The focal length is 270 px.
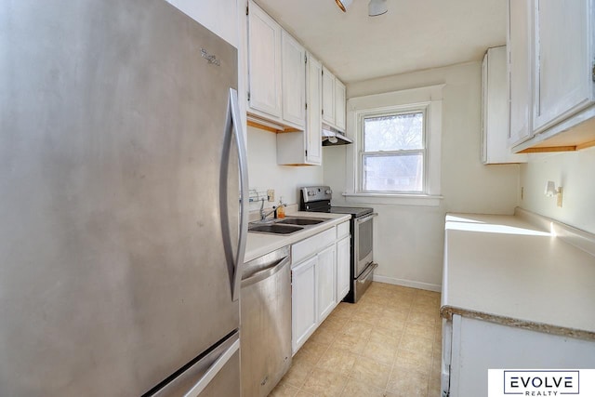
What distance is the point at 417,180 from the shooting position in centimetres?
323

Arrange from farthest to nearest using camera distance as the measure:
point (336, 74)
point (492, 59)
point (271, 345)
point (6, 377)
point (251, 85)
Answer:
point (336, 74) > point (492, 59) > point (251, 85) > point (271, 345) > point (6, 377)

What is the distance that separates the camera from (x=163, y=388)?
77 cm

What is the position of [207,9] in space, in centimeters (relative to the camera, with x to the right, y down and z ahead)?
(-40, -85, 123)

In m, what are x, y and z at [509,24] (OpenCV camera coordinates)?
(1.20, -0.98, 1.55)

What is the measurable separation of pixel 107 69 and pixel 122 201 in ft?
1.00

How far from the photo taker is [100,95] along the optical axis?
0.62m

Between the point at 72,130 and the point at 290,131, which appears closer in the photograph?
the point at 72,130

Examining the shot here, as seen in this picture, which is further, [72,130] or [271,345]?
[271,345]

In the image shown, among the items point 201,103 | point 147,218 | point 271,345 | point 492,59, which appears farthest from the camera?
point 492,59

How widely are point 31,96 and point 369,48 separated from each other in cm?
265

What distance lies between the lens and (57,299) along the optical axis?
554mm

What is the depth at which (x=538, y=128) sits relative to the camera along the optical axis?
40.8 inches

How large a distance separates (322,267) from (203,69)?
5.59 ft

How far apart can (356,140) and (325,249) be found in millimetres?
1785

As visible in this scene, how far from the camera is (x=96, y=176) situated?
0.61m

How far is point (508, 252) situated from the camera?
4.41 ft

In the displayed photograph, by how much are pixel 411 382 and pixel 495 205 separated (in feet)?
6.67

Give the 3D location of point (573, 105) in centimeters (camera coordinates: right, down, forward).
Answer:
(76, -26, 75)

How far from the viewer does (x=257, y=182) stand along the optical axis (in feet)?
7.91

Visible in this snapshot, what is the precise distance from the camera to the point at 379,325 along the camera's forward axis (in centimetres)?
241

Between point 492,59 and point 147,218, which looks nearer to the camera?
point 147,218

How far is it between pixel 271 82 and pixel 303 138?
0.66 m
